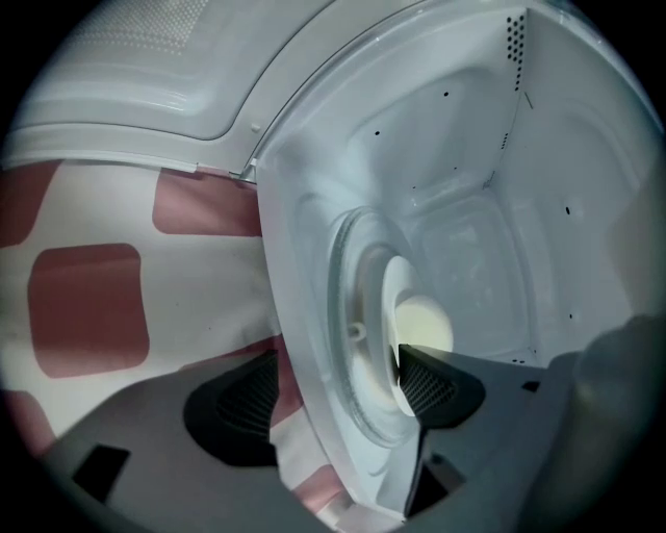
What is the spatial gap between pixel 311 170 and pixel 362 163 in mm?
53

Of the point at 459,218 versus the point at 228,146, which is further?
the point at 459,218

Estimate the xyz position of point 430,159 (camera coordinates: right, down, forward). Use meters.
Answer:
(0.109, -0.125, 0.142)

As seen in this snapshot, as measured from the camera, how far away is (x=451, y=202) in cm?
21.3

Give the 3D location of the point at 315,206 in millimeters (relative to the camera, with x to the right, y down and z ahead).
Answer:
(-13, -43, 104)

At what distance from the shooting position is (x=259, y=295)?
4.03 inches

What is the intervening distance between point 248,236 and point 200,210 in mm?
39

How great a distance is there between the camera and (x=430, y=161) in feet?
0.481

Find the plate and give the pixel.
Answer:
[395, 302]

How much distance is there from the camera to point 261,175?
0.094 metres

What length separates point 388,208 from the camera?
0.702 feet

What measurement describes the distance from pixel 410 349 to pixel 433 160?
0.648 feet

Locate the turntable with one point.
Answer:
(342, 312)

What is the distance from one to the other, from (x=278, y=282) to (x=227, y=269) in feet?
0.132

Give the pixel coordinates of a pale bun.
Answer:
(428,325)

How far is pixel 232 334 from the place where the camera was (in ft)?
0.273

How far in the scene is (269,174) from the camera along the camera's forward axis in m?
0.089

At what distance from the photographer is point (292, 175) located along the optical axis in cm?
9.3

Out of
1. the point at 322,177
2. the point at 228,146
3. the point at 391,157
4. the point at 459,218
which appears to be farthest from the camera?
the point at 459,218

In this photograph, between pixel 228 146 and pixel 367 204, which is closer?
pixel 228 146
